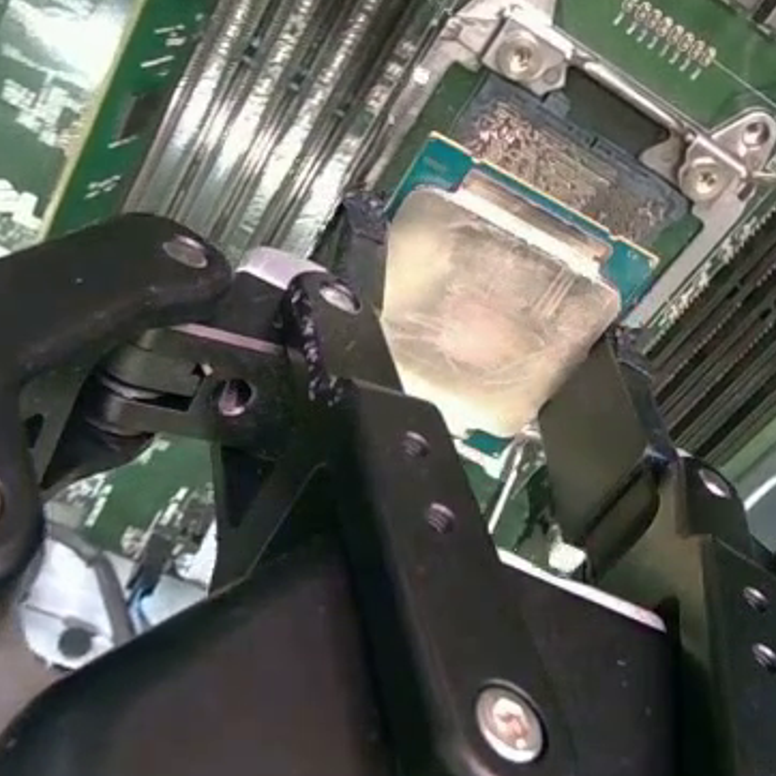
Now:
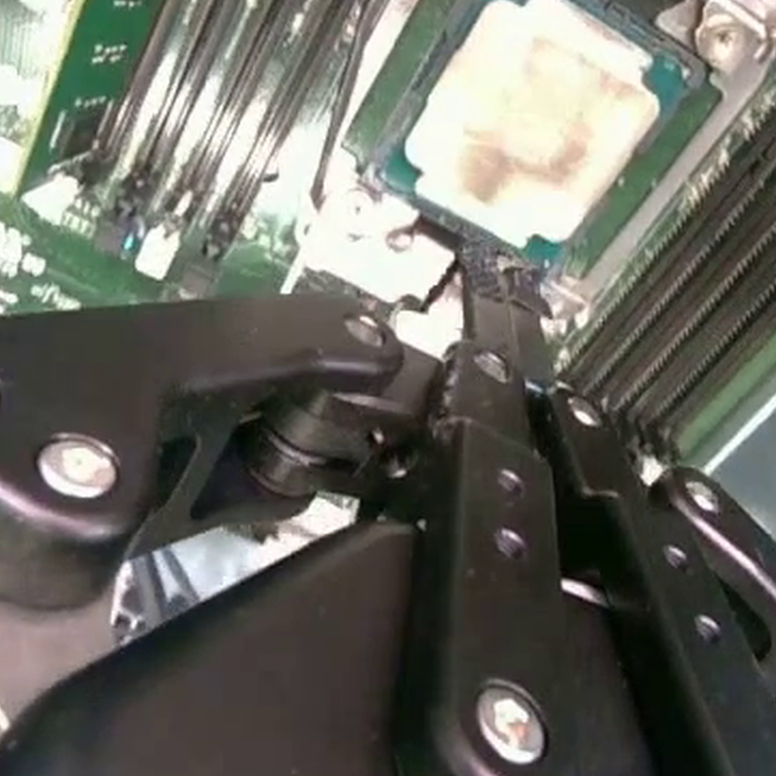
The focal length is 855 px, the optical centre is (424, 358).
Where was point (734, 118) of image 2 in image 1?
[714, 246]
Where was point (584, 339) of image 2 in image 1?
hidden
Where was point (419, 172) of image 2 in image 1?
hidden
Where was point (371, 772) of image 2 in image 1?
on the gripper
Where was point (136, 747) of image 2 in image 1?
on the gripper
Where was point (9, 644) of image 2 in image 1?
on the gripper
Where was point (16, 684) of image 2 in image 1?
on the gripper
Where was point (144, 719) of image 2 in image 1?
on the gripper
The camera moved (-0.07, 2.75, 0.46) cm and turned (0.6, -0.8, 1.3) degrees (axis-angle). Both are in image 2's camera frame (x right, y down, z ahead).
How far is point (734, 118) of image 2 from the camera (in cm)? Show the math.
Same point in image 1: (714, 246)
Lens distortion: small
Without the rotation = (714, 246) rotated by (-0.6, 0.8, -1.3) degrees = (724, 248)
Parallax in y = 248 - 118 = 130 px
Pixels from centre = 248 - 358 = -110 px
Depth = (focal length × move down - pixels from centre × move ahead) / parallax = (855 × 2.75 - (-110) × 0.46) / 130 = (2351.25 - (-50.6)) / 130 = 2401.85 / 130 = 18.5 cm
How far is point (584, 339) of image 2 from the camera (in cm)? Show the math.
Same point in image 1: hidden, so can't triangulate
Estimated depth ≈ 21.4 cm
